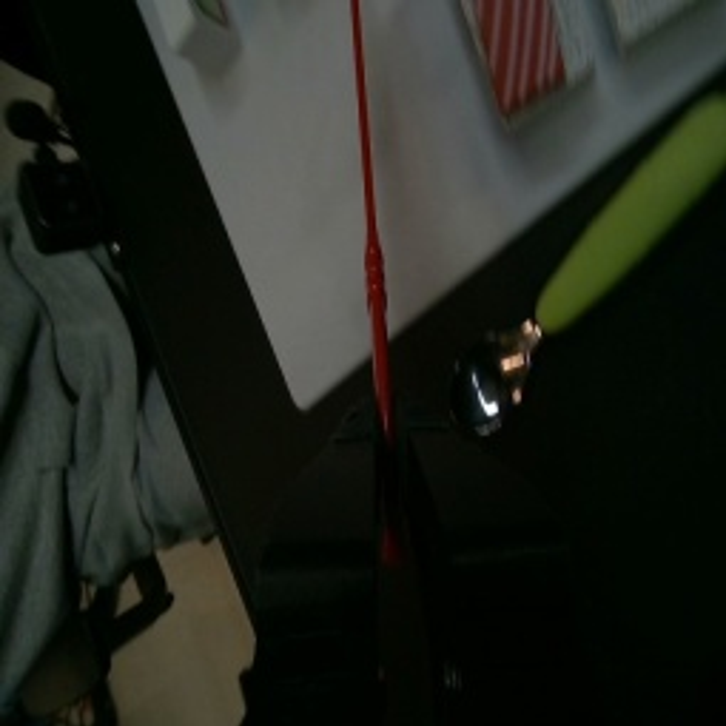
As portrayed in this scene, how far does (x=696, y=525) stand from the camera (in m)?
0.193

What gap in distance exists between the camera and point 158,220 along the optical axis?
339 mm

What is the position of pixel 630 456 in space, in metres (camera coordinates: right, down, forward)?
(0.123, 0.032, 0.204)

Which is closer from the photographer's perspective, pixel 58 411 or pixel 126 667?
pixel 58 411

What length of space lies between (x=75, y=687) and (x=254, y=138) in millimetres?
686

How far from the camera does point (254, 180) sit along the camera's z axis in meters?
0.282

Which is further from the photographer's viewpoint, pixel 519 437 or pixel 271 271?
pixel 271 271

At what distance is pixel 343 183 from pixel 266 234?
6.1 cm

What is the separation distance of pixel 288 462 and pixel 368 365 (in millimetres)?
84

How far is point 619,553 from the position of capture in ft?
0.688

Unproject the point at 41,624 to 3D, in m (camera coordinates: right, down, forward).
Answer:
(-0.415, 0.253, 0.570)

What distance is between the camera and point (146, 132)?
13.09 inches

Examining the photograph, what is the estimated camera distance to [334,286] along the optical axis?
0.873ft

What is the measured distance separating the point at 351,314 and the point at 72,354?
1.693ft

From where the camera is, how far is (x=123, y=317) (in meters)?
0.627

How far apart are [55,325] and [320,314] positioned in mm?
513

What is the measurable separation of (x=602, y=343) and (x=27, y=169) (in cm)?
39.3

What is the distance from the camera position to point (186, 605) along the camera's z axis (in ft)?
5.541

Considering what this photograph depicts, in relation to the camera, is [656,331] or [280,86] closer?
[656,331]

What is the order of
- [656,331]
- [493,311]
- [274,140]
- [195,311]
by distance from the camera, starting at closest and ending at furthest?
[656,331] → [493,311] → [274,140] → [195,311]

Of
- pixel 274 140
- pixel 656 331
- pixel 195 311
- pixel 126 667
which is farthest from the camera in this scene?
pixel 126 667

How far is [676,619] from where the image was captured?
200 millimetres

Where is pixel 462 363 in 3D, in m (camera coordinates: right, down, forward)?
(0.051, 0.000, 0.231)
